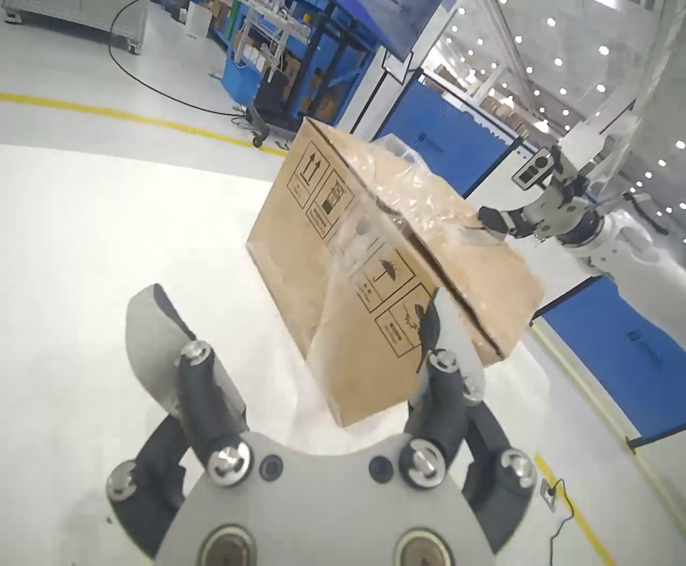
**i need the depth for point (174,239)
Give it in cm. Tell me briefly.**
About 26.9 cm.

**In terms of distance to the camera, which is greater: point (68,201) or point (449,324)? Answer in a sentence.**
I think point (68,201).

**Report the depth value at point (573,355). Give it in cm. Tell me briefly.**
Roughly 233.7 cm from the viewpoint.

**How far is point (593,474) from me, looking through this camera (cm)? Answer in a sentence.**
It's roughly 146.7 cm from the lens.

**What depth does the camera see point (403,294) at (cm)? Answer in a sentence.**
The depth is 17.5 cm.

